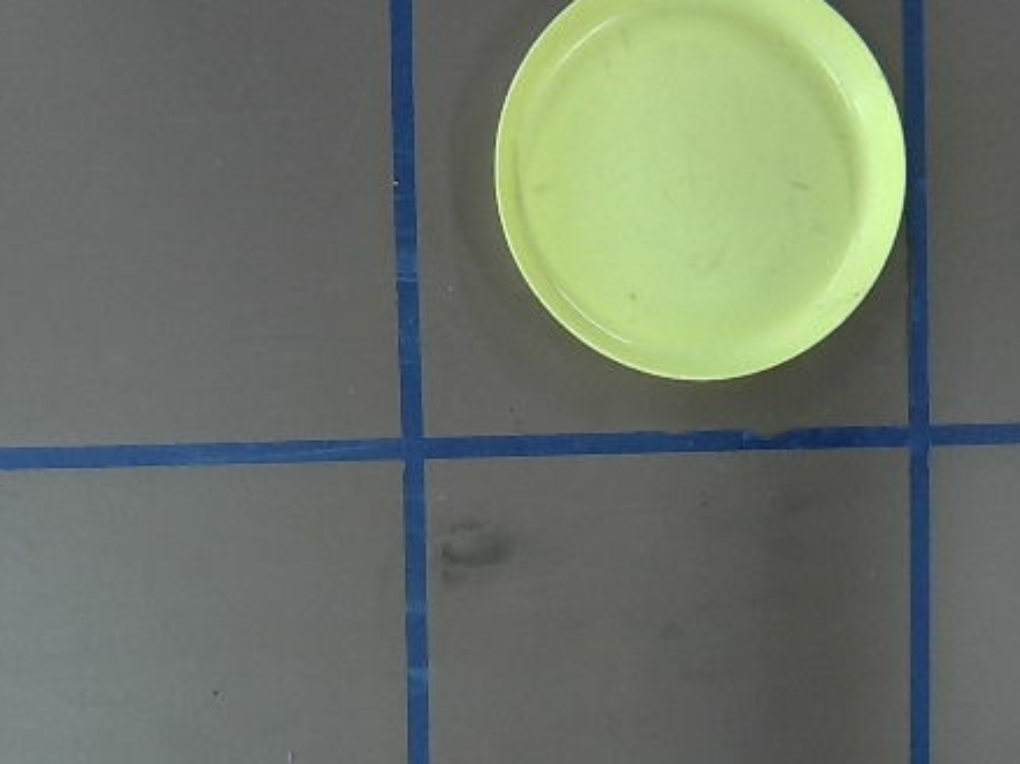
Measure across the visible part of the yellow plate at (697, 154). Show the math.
True size ≈ 18.4 cm
Opposite edges: (497, 168), (904, 168)
Size in the image = 904 − 497 = 407 px
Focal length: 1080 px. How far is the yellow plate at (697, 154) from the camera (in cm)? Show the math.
Depth = focal length × true size ÷ size in the image = 1080 × 18.4 ÷ 407 = 48.8 cm
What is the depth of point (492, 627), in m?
0.502
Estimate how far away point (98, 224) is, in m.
0.484
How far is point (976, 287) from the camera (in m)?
0.507
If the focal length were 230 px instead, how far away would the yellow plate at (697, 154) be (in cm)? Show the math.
Depth = focal length × true size ÷ size in the image = 230 × 18.4 ÷ 407 = 10.4 cm
